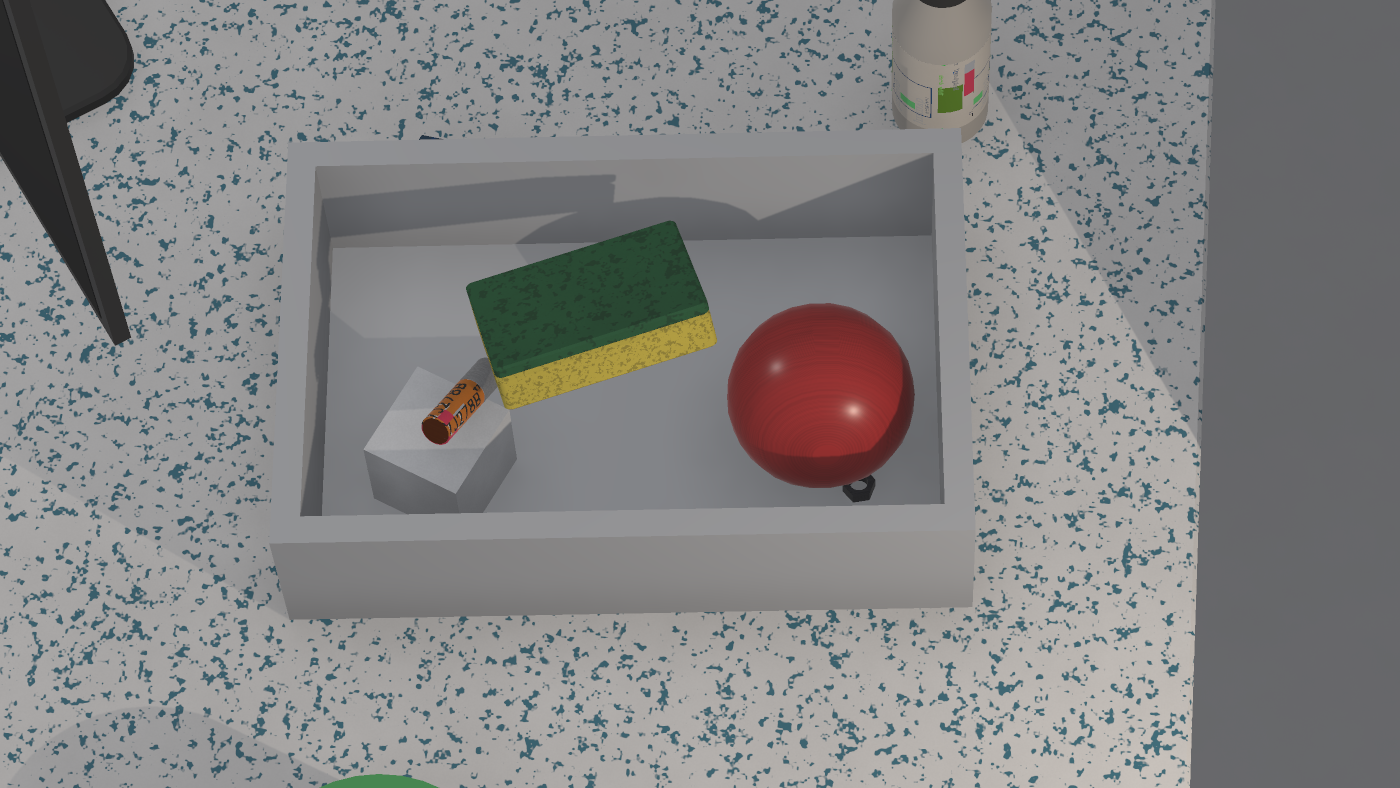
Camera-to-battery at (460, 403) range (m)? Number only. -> 1.95
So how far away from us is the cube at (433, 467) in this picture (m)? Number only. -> 1.95
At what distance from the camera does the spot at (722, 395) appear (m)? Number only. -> 2.02
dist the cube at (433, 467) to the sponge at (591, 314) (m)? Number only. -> 0.10
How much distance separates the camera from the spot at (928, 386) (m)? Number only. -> 2.02
